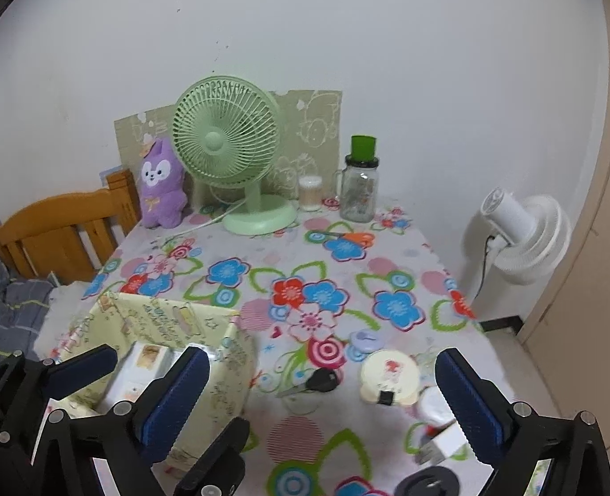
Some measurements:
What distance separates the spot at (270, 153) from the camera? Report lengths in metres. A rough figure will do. Roughly 0.45 metres
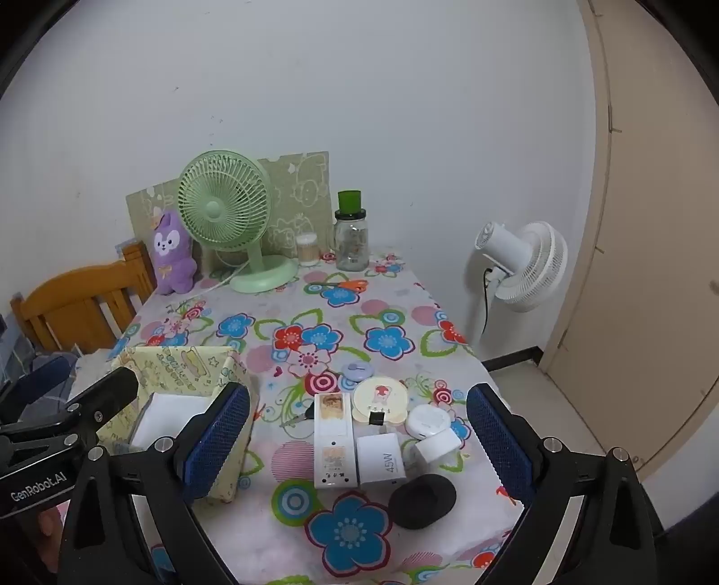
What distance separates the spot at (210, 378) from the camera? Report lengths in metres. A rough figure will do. Roughly 0.32 metres
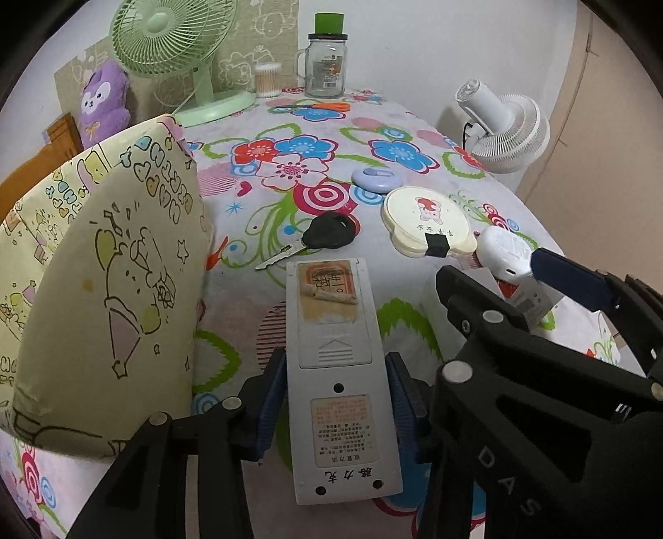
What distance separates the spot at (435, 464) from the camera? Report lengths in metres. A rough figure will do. Roughly 0.06 metres
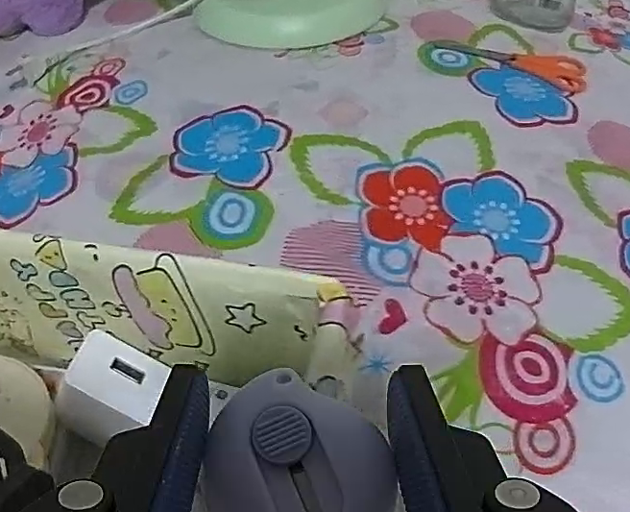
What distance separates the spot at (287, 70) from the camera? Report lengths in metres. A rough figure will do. Roughly 0.44 metres
